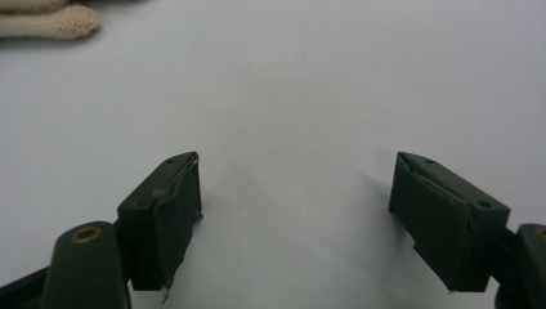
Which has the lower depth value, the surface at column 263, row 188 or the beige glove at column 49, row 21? surface at column 263, row 188
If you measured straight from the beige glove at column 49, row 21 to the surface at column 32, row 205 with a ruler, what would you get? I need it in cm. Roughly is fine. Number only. 10
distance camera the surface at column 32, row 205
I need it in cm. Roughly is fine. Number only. 11
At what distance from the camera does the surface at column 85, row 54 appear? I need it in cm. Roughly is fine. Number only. 15
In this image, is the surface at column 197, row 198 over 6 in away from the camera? no
